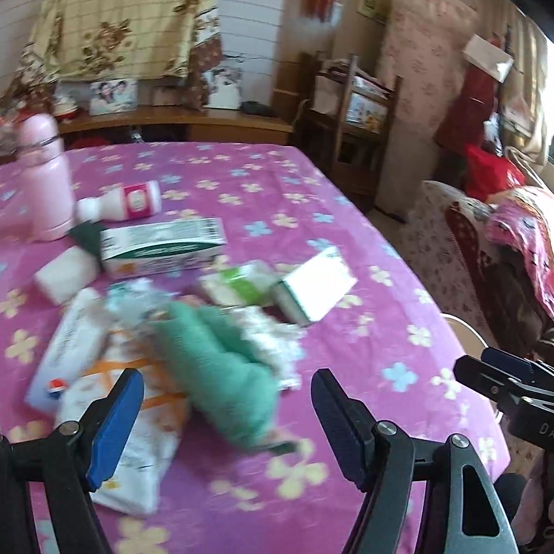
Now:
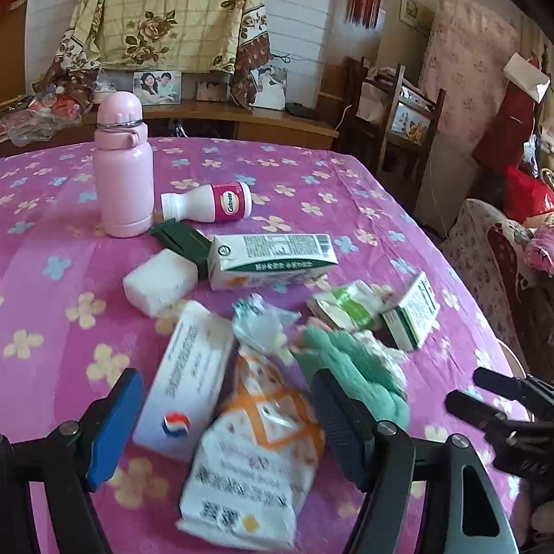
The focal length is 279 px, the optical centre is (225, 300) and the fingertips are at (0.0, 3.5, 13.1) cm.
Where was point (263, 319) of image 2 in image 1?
[136, 299]
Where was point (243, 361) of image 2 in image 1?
[110, 335]
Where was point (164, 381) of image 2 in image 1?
[50, 355]
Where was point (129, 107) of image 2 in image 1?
[43, 128]
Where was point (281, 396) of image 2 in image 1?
[141, 365]
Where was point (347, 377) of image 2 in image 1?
[196, 347]
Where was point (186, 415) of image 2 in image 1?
[63, 381]
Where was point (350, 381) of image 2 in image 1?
[198, 351]
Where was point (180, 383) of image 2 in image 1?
[63, 355]
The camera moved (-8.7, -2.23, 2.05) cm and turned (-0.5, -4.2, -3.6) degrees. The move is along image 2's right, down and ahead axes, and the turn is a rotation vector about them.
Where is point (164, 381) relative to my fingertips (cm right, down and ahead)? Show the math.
Same point in image 1: (50, 355)
Lens distortion: too large to triangulate
Estimated depth: about 18.2 cm
Right of the camera: about -4.2 cm
Down from the camera: about 5.5 cm
Offset = (right, down, depth) - fingertips = (-4.2, 5.5, 18.2) - (0.0, 3.5, 13.1) = (-4.2, 2.0, 5.1) cm
Is that point where the fingertips would close? no
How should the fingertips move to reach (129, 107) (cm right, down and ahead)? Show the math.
Same point in image 1: (43, 128)
Lens distortion: too large to triangulate
Estimated depth: about 21.1 cm
Right of the camera: about -9.3 cm
Down from the camera: about -18.9 cm
Offset = (right, down, depth) - fingertips = (-9.3, -18.9, 21.1) - (0.0, 3.5, 13.1) = (-9.3, -22.4, 8.0) cm
Is that point where the fingertips would close? no
